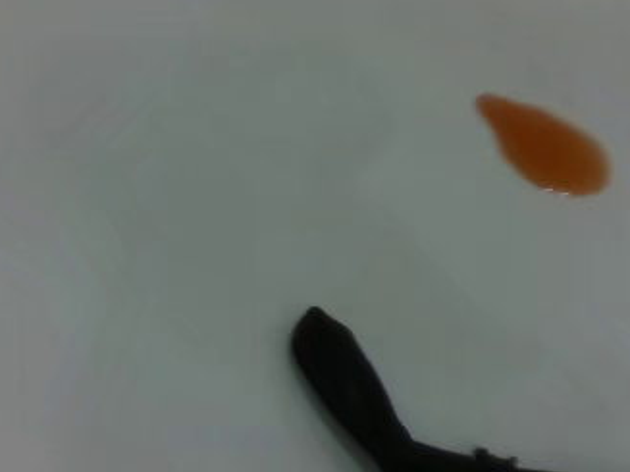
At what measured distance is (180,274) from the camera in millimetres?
308

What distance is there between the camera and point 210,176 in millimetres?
327

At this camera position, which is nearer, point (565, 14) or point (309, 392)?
point (309, 392)

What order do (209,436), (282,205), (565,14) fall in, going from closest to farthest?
(209,436) → (282,205) → (565,14)

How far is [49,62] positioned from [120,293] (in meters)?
0.080

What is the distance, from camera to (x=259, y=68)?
1.159 feet

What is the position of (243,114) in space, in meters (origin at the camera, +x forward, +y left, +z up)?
(0.342, 0.021, 0.035)

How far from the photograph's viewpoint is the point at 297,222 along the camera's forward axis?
324mm

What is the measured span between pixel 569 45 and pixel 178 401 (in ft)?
0.597

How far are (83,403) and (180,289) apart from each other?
0.041 meters

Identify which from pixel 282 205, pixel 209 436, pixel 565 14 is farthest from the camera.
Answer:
pixel 565 14

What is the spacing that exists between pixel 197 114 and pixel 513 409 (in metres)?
0.122

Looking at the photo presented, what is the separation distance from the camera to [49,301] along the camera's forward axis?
296 millimetres

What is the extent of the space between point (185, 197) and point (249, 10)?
75mm

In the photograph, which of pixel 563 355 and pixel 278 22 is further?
pixel 278 22

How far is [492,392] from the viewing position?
306 millimetres

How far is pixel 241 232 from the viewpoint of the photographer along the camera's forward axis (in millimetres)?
319

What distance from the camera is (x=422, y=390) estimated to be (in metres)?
0.302

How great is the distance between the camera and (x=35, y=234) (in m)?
0.306

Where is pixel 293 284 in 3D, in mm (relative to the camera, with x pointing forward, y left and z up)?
(313, 6, -13)

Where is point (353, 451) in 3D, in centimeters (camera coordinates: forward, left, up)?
(28.9, -1.0, -5.3)

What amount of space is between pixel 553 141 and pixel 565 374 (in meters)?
0.080

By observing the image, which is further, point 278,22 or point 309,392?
point 278,22
